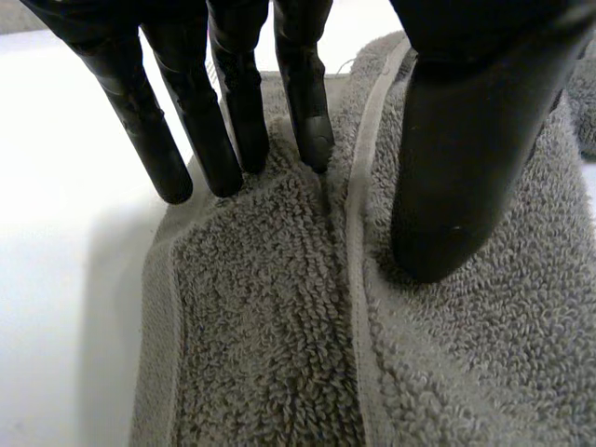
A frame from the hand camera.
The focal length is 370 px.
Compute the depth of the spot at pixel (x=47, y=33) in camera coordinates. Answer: Approximately 50.3cm.
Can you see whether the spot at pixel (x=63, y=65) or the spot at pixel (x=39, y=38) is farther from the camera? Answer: The spot at pixel (x=39, y=38).
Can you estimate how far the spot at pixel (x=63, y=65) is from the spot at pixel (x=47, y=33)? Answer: Approximately 15.3cm.
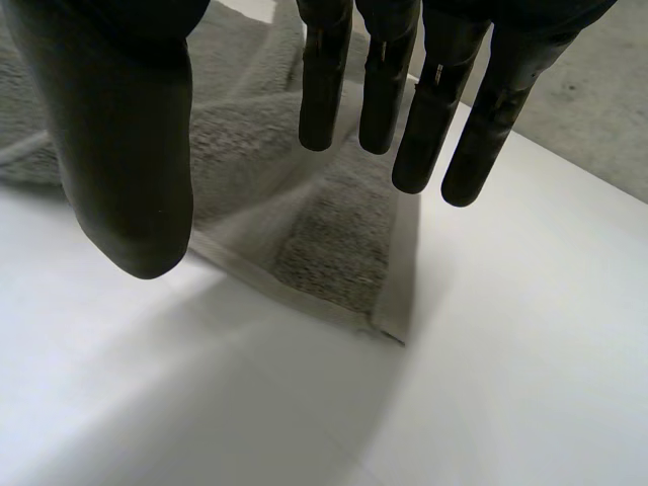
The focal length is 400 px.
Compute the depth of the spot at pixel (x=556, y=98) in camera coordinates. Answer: Approximately 51.7cm.
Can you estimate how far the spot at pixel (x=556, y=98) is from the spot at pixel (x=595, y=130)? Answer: Approximately 6.3cm.
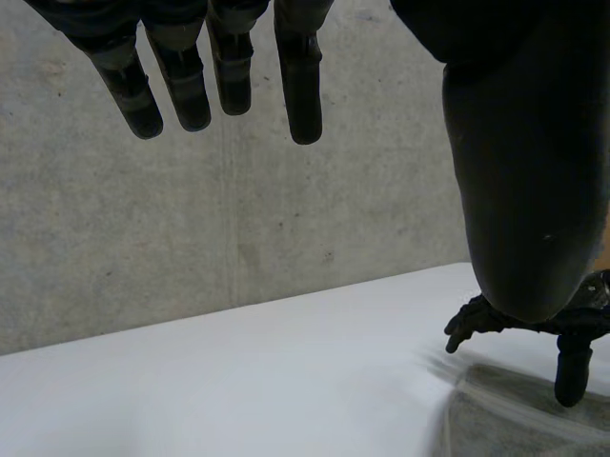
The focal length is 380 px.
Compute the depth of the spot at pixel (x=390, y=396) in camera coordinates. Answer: Approximately 43.6cm.
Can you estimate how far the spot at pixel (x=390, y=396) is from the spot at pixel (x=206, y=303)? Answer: Approximately 38.4cm.
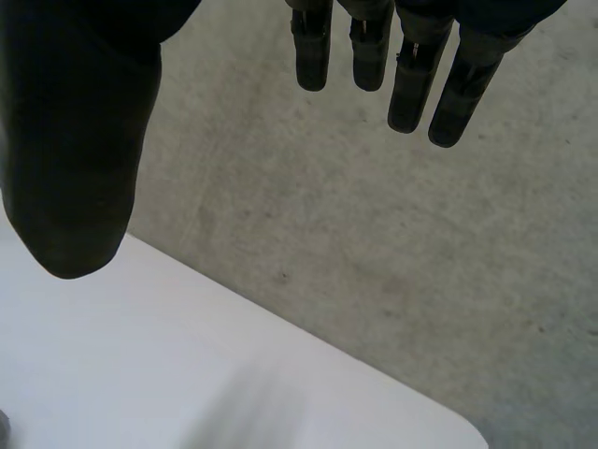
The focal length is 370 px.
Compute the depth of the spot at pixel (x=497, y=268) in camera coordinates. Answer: Approximately 61.4cm.
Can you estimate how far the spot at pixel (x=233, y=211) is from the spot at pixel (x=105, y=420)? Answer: Approximately 40.3cm.
